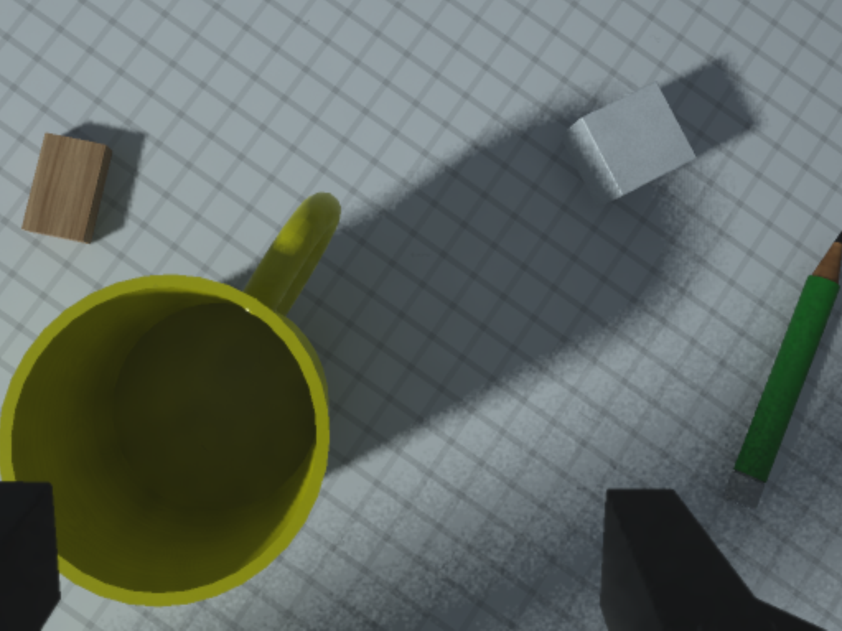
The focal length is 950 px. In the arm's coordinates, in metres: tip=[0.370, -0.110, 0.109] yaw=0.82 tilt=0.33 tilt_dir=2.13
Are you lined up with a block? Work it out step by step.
Block: pixel (66, 188)
Going straight down, the gripper lands at: (327, 447)
Gap right in the picture ≈ -0.089 m
Gap up in the picture ≈ 0.074 m
Picture right, in the arm's axes = (cos(yaw), sin(yaw)) = (cos(0.82), sin(0.82)) = (0.682, 0.731)
Picture up, in the arm's axes = (-sin(yaw), cos(yaw)) = (-0.731, 0.682)
Move = gap right × picture right + gap up × picture up = -0.089 × (0.682, 0.731) + 0.074 × (-0.731, 0.682) = (-0.115, -0.015) m
New position = tip + move = (0.370, -0.110) + (-0.115, -0.015) = (0.255, -0.125) m
Distance to move = √((-0.115)² + (-0.015)²) = 0.116 m
Lined up (within 0.02 m)? 0.116 ≥ 0.02, so no
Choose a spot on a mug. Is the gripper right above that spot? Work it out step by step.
Mug: pixel (177, 424)
Going straight down, the gripper lands at: (327, 447)
Gap right in the picture ≈ -0.050 m
Gap up in the picture ≈ -0.005 m, ignoring height (the point only appears above the landing spot because of the viewpoint)
Picture right, in the arm's axes = (cos(yaw), sin(yaw)) = (cos(0.82), sin(0.82)) = (0.682, 0.731)
Picture up, in the arm's axes = (-sin(yaw), cos(yaw)) = (-0.731, 0.682)
Move = gap right × picture right + gap up × picture up = -0.050 × (0.682, 0.731) + (-0.005) × (-0.731, 0.682) = (-0.030, -0.040) m
New position = tip + move = (0.370, -0.110) + (-0.030, -0.040) = (0.340, -0.150) m
Distance to move = √((-0.030)² + (-0.040)²) = 0.050 m
Lined up (within 0.02 m)? 0.050 ≥ 0.02, so no
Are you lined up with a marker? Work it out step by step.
Marker: pixel (786, 381)
Going straight down, the gripper lands at: (327, 447)
Gap right in the picture ≈ 0.159 m
Gap up in the picture ≈ 0.011 m
Picture right, in the arm's axes = (cos(yaw), sin(yaw)) = (cos(0.82), sin(0.82)) = (0.682, 0.731)
Picture up, in the arm's axes = (-sin(yaw), cos(yaw)) = (-0.731, 0.682)
Move = gap right × picture right + gap up × picture up = 0.159 × (0.682, 0.731) + 0.011 × (-0.731, 0.682) = (0.100, 0.124) m
New position = tip + move = (0.370, -0.110) + (0.100, 0.124) = (0.470, 0.014) m
Distance to move = √(0.100² + 0.124²) = 0.159 m
Lined up (within 0.02 m)? 0.159 ≥ 0.02, so no
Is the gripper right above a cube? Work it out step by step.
Cube: pixel (626, 144)
Going straight down, the gripper lands at: (327, 447)
Gap right in the picture ≈ 0.098 m
Gap up in the picture ≈ 0.090 m
Picture right, in the arm's axes = (cos(yaw), sin(yaw)) = (cos(0.82), sin(0.82)) = (0.682, 0.731)
Picture up, in the arm's axes = (-sin(yaw), cos(yaw)) = (-0.731, 0.682)
Move = gap right × picture right + gap up × picture up = 0.098 × (0.682, 0.731) + 0.090 × (-0.731, 0.682) = (0.001, 0.133) m
New position = tip + move = (0.370, -0.110) + (0.001, 0.133) = (0.371, 0.023) m
Distance to move = √(0.001² + 0.133²) = 0.133 m
Lined up (within 0.02 m)? 0.133 ≥ 0.02, so no
